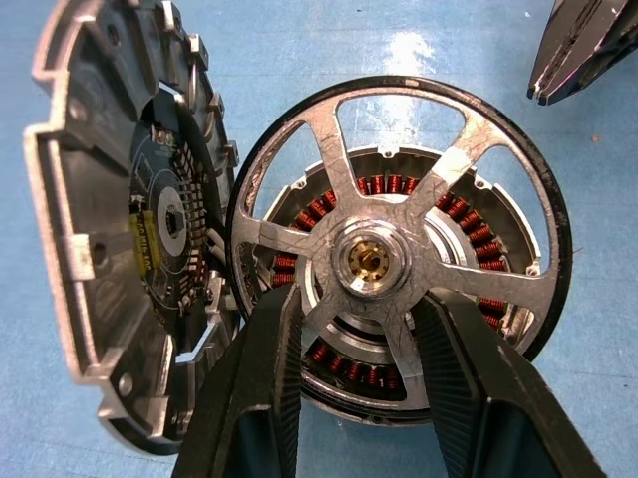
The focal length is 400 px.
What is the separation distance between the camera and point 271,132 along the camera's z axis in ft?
0.338

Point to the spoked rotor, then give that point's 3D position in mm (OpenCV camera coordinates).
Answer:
(399, 224), at (18, -5, 91)

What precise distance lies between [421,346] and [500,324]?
32 mm

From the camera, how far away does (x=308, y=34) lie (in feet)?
0.776

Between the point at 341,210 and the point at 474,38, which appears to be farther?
the point at 474,38

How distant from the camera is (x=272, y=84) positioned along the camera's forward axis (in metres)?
0.224

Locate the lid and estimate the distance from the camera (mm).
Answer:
(111, 229), 66 mm

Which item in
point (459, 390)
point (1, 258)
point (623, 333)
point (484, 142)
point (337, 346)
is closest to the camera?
point (459, 390)

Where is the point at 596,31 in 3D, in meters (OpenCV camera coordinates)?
(0.082, -0.064, 0.115)

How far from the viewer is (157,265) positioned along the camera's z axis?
0.085m

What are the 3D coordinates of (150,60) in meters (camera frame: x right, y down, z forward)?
(-0.034, -0.037, 0.078)

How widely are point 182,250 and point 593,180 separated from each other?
6.48 inches

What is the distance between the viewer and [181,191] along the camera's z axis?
9.6 cm

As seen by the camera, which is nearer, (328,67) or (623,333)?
(623,333)

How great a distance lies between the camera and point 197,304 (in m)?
0.099

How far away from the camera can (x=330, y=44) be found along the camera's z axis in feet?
0.751

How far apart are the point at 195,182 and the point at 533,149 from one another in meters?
0.081

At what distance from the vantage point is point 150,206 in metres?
0.083

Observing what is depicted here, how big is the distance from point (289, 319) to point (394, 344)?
3.1cm
